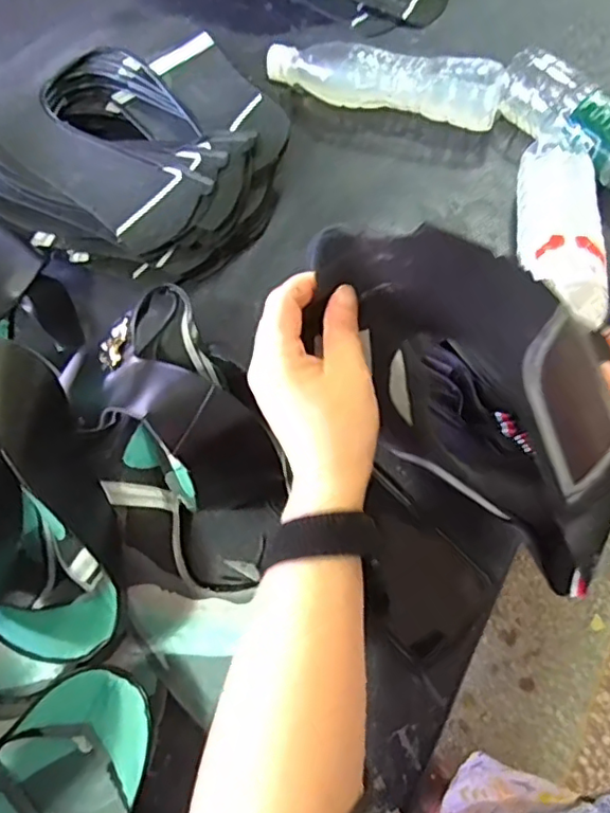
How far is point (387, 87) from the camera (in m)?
0.58
